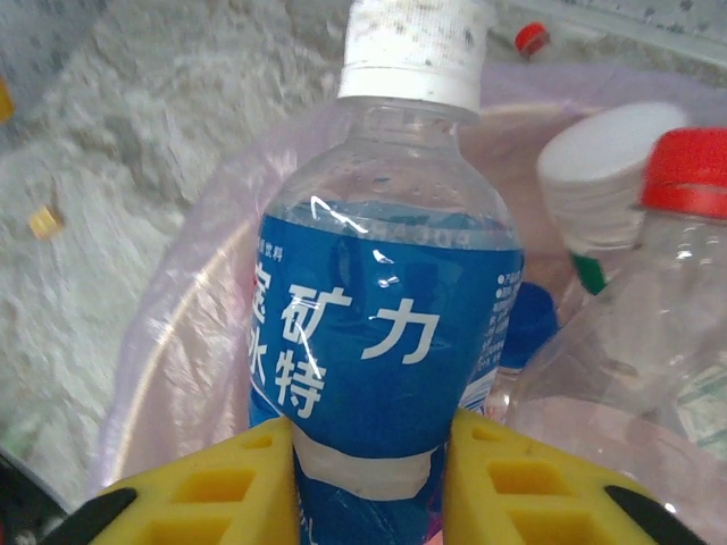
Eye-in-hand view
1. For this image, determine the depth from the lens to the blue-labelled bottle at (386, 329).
Approximately 7.9 centimetres.
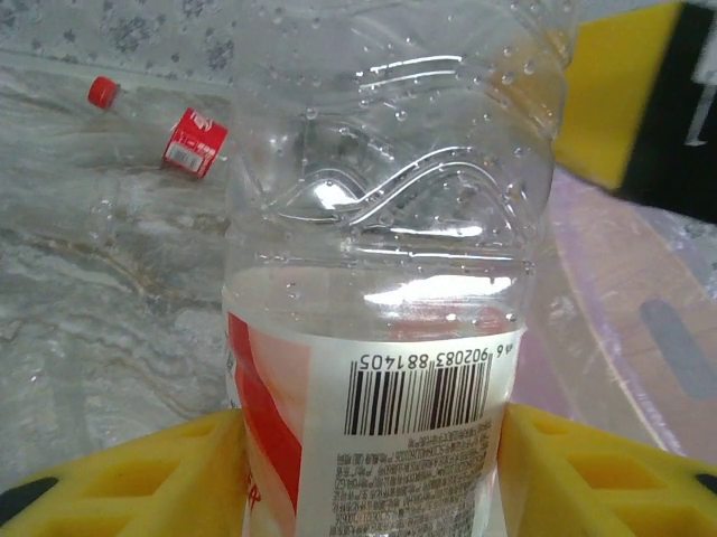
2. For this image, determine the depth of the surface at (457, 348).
Approximately 7.6 centimetres.
